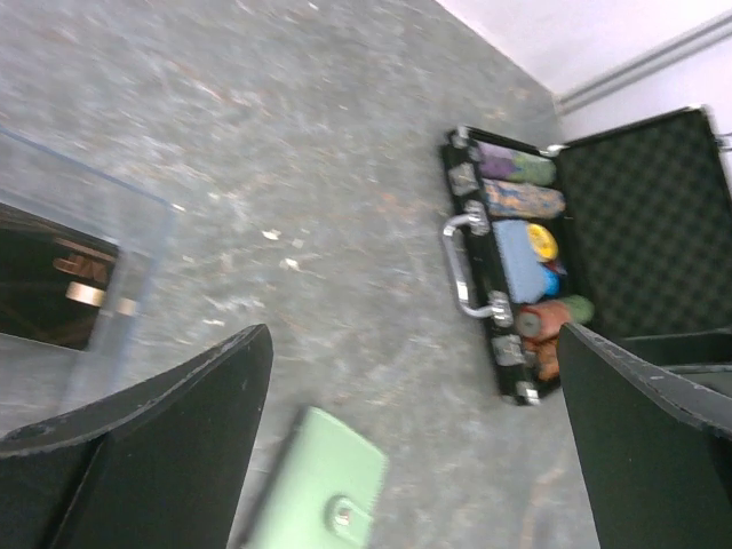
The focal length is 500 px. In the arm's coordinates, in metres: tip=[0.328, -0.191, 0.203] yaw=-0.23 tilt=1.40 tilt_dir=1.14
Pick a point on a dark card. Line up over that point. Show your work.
Dark card: at (20, 271)
Going straight down, the gripper lands at: (145, 409)
Offset right in the image ≈ -0.073 m
Offset up in the image ≈ 0.053 m
Image right, in the arm's axes = (cos(yaw), sin(yaw)) = (cos(-0.23), sin(-0.23)) = (0.974, -0.228)
Image up, in the arm's axes = (-sin(yaw), cos(yaw)) = (0.228, 0.974)
Move = offset right × image right + offset up × image up = -0.073 × (0.974, -0.228) + 0.053 × (0.228, 0.974) = (-0.059, 0.068) m
New position = tip + move = (0.328, -0.191) + (-0.059, 0.068) = (0.269, -0.123) m
Distance to move = √((-0.059)² + 0.068²) = 0.090 m
Lined up already (within 0.02 m)? 0.090 ≥ 0.02, so no
